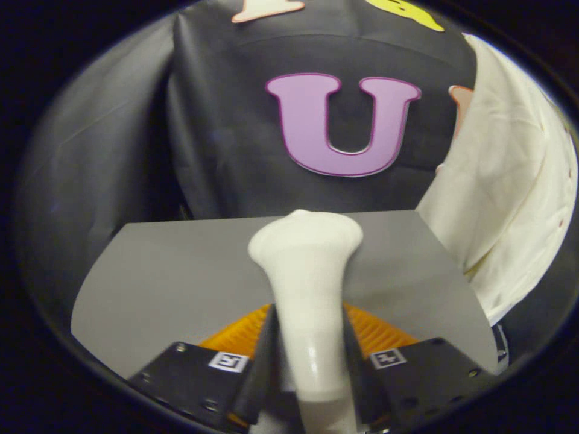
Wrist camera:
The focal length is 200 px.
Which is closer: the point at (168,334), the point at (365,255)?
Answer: the point at (168,334)
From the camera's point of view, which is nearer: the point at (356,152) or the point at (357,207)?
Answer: the point at (356,152)
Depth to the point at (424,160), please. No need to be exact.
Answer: 41 centimeters
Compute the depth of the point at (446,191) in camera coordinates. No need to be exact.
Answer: 19 centimeters
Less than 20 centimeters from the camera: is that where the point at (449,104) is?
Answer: no
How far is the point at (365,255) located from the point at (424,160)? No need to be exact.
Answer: 40 centimeters
